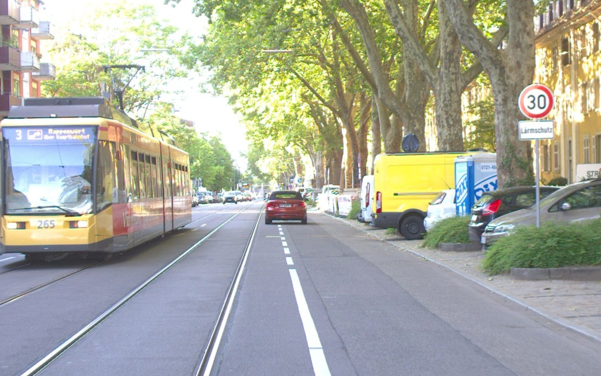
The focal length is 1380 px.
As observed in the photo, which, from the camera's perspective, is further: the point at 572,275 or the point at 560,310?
the point at 572,275

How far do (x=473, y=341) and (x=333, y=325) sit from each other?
1864mm

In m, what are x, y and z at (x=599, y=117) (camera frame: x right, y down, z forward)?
(15.90, -3.73, 73.23)

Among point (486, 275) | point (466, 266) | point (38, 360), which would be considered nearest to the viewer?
point (38, 360)

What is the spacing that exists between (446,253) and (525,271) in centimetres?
865

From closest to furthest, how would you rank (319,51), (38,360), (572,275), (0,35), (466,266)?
(38,360)
(572,275)
(466,266)
(0,35)
(319,51)

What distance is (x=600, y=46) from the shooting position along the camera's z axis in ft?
238

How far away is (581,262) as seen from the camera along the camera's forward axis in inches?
873

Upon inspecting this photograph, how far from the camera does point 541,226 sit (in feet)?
79.3

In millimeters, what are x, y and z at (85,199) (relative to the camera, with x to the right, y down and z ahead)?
(-4272, 218, 27441)

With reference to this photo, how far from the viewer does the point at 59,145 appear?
2777 centimetres

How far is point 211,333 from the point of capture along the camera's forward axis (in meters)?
14.4

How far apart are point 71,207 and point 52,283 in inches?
202

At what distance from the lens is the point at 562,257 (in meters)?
22.1

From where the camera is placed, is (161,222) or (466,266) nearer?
(466,266)

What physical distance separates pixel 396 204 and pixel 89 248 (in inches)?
572

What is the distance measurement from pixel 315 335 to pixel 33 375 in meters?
3.48

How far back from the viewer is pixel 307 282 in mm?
21972

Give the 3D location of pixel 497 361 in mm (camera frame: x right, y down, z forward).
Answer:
(1755, 1533, 12260)

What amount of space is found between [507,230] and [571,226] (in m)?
1.22

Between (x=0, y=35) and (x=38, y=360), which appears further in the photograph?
(x=0, y=35)

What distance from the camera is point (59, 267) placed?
27.6 m

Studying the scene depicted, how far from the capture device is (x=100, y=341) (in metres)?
13.8
